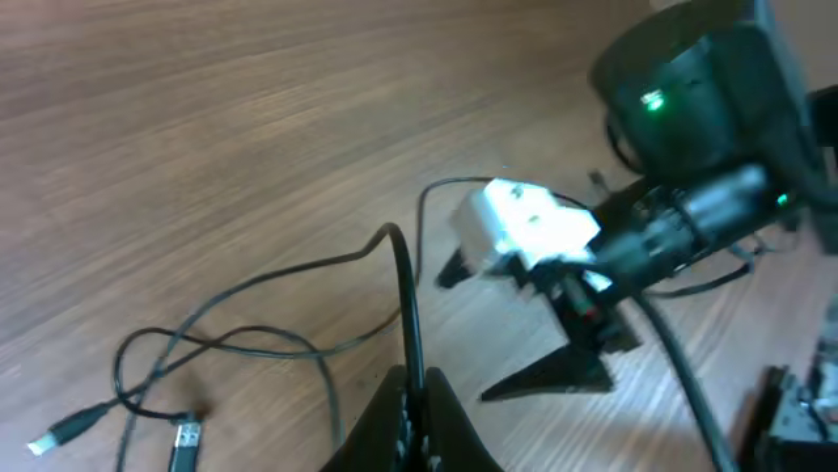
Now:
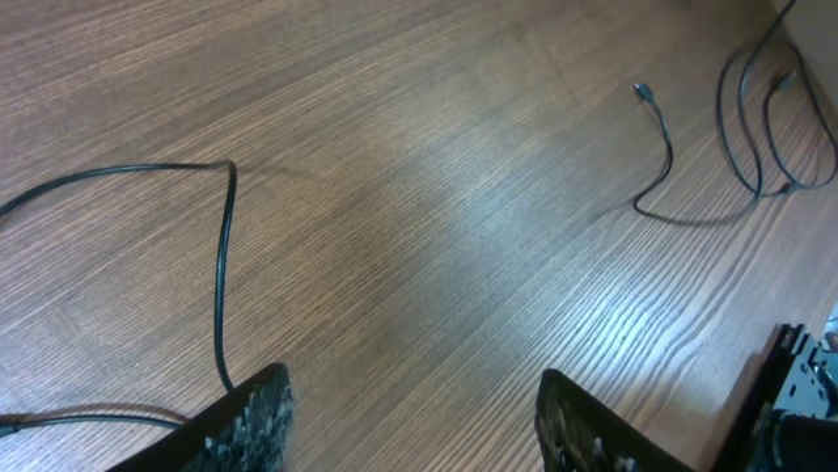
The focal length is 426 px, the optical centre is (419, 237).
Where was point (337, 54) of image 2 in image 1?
[411, 130]
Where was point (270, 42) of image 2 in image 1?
[365, 119]
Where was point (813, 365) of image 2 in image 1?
[801, 401]
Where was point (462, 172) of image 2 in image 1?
hidden
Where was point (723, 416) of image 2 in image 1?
[728, 441]
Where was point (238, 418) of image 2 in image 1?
on the gripper
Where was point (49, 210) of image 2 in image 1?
[215, 230]
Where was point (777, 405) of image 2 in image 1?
[773, 432]
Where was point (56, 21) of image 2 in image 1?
[226, 100]
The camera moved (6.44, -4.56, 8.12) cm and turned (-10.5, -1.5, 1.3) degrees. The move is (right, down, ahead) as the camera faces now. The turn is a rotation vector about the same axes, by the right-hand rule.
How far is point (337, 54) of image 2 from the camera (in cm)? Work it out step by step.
Same point in image 1: (411, 130)
Lens distortion: small
With the camera's turn undone = (411, 130) rotated by (10.5, 1.5, -1.3) degrees = (419, 42)
Shift in x = 419 - 337 = 82 px
Pixels from centre = 419 - 419 = 0 px
Depth = (focal length * move right - pixels from centre * move ahead) / shift = (426 * 6.44 - 0 * 8.12) / 82 = (2743.44 - 0) / 82 = 2743.44 / 82 = 33.5 cm
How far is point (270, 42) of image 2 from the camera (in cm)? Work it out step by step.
Same point in image 1: (365, 119)
Lens distortion: small
With the camera's turn undone = (365, 119) rotated by (10.5, 1.5, -1.3) degrees = (369, 31)
Shift in x = 369 - 270 = 99 px
Pixels from centre = 369 - 419 = -50 px
Depth = (focal length * move right - pixels from centre * move ahead) / shift = (426 * 6.44 - (-50) * 8.12) / 99 = (2743.44 - (-406)) / 99 = 3149.44 / 99 = 31.8 cm
